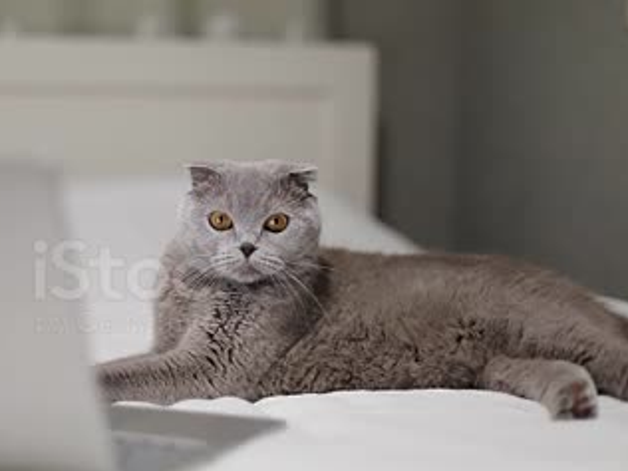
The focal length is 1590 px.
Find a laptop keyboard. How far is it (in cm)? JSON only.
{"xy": [156, 456], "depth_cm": 127.5}
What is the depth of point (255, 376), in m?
1.589
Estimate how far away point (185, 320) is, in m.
1.641
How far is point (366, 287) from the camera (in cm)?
165.1
